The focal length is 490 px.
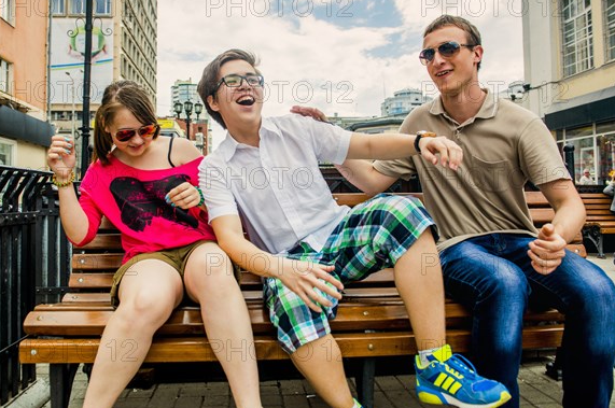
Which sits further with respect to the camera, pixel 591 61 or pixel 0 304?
pixel 591 61

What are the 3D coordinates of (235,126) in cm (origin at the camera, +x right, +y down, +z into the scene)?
(-37, -40, 250)

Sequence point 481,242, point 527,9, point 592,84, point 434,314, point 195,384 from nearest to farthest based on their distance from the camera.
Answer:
point 434,314, point 481,242, point 195,384, point 592,84, point 527,9

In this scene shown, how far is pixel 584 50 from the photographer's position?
19.5m

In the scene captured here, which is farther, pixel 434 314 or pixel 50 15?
pixel 50 15

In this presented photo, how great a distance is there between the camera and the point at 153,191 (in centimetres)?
258

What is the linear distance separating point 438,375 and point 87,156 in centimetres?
724

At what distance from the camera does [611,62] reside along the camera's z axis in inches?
695

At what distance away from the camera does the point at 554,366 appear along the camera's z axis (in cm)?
331

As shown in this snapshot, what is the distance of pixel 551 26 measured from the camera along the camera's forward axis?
2113 cm

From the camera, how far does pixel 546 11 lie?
853 inches

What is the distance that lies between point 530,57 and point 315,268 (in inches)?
941

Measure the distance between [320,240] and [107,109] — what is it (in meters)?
1.28

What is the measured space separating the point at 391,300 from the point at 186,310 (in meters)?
0.98

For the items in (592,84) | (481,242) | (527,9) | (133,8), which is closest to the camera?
(481,242)

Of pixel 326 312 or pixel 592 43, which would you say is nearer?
pixel 326 312

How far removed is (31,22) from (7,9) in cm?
335

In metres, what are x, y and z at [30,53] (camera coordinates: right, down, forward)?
(-13.77, -7.50, 24.46)

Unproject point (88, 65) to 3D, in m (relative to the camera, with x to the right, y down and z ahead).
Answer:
(-3.34, -2.12, 7.50)

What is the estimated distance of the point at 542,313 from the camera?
7.56ft

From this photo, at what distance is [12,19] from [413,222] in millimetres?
25865

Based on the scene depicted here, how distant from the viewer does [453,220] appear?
263cm

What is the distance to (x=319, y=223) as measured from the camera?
2.48m
